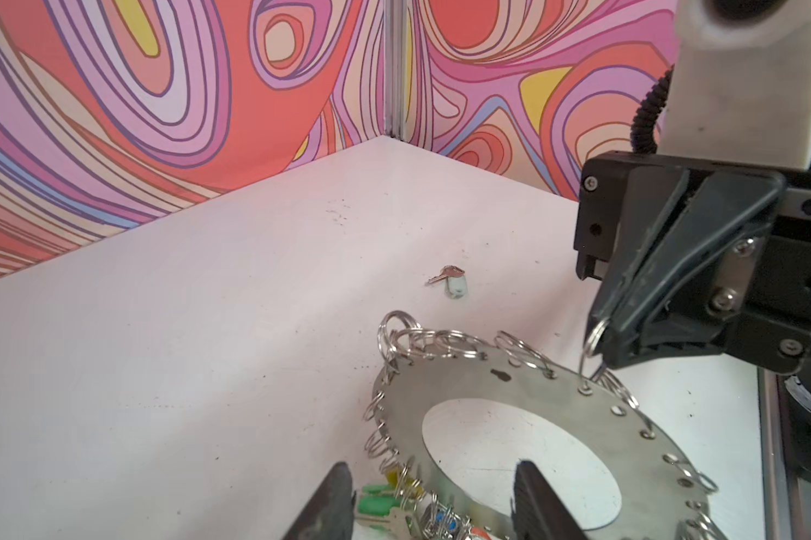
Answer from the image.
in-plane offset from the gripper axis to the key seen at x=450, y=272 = Right 0.9in and down 4.5in.
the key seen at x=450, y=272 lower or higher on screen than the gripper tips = Higher.
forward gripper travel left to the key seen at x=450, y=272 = 13.8in.
